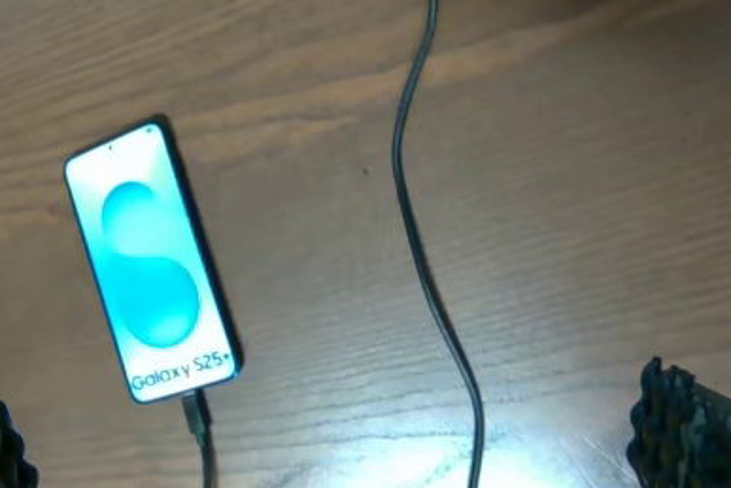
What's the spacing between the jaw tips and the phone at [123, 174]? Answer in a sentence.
The phone is located 0.302 metres from the end effector's fingertips.
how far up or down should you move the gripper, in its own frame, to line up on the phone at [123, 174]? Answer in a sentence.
The TCP, moving up or down in the gripper frame to center on the phone at [123, 174], needs to go 0.053 metres down.
